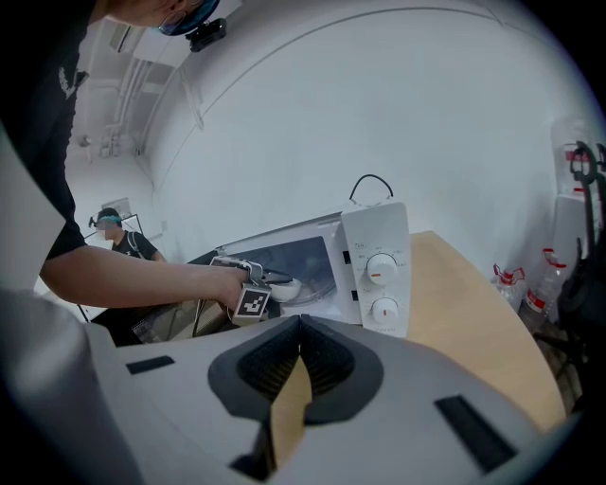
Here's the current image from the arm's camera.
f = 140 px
Do you see a control panel anywhere?
=> Yes.
